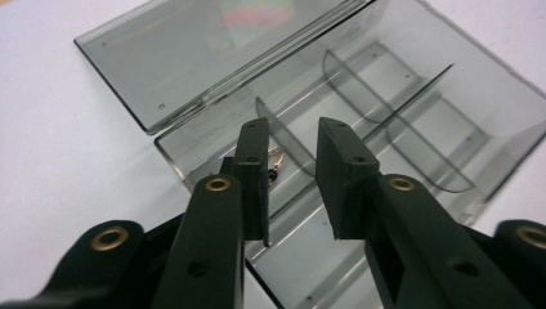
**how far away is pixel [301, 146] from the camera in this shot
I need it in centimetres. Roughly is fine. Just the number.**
17

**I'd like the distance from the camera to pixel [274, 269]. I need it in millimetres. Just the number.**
155

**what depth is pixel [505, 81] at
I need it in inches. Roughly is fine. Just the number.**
6

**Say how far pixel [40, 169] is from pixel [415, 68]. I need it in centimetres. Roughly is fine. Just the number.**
26

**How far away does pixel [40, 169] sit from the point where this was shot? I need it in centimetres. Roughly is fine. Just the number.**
17

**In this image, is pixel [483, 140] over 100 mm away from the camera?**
yes

